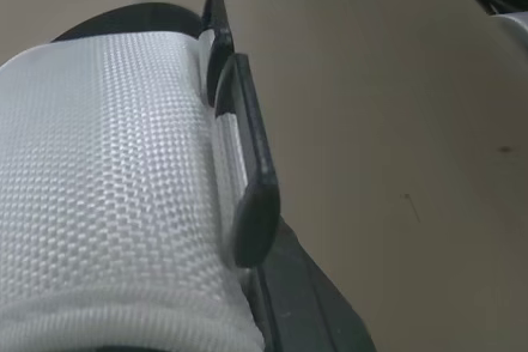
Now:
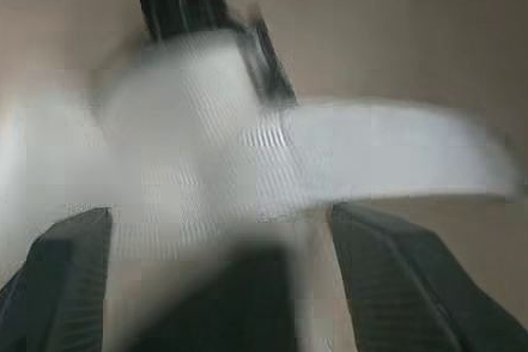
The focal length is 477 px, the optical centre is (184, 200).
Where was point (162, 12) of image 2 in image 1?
moved
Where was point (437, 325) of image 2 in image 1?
on the gripper
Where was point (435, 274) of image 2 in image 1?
on the gripper
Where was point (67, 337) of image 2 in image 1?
on the gripper
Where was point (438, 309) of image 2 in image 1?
on the gripper
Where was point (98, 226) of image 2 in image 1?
on the gripper
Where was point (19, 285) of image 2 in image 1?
on the gripper
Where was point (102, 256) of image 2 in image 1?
on the gripper
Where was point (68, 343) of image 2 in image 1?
on the gripper
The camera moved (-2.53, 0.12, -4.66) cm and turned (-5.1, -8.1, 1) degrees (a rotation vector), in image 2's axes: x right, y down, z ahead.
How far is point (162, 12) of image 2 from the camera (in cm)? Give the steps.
Match in image 1: it moved, so can't triangulate
Depth by eye: about 18.2 cm
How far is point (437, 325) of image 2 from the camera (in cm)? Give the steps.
Match in image 1: it moves with the camera, so can't triangulate
Depth by eye: about 6.1 cm
